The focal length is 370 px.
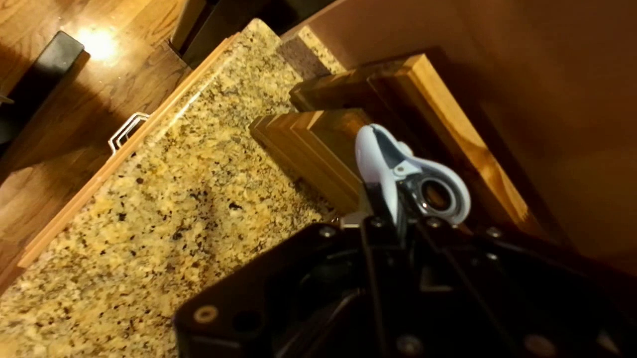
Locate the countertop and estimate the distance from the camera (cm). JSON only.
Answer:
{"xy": [189, 199], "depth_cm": 56.1}

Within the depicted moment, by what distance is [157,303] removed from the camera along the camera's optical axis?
0.56 metres

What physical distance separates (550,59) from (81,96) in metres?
1.46

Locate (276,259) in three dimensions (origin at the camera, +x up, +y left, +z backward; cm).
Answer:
(-2.3, 1.3, -10.6)

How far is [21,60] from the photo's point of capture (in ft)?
3.99

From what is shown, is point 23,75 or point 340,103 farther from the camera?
point 23,75

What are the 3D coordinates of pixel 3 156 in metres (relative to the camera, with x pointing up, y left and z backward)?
(0.075, 1.016, -1.171)

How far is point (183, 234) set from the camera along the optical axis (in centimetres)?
56.5

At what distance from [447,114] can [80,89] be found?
139.5 cm

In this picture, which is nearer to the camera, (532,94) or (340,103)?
(532,94)

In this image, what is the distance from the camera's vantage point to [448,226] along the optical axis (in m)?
0.13

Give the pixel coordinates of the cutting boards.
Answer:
(313, 159)

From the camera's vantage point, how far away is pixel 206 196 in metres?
0.57

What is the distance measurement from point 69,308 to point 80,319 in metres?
0.02

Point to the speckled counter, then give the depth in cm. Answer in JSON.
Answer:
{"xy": [164, 229], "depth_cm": 55.2}

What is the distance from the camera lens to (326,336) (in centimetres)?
8.2

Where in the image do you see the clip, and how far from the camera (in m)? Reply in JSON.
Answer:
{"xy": [404, 170], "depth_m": 0.172}

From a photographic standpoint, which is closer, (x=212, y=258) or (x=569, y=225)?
(x=569, y=225)

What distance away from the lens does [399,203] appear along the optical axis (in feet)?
0.53

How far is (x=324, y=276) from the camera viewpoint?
0.397ft

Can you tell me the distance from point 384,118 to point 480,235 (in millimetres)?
292
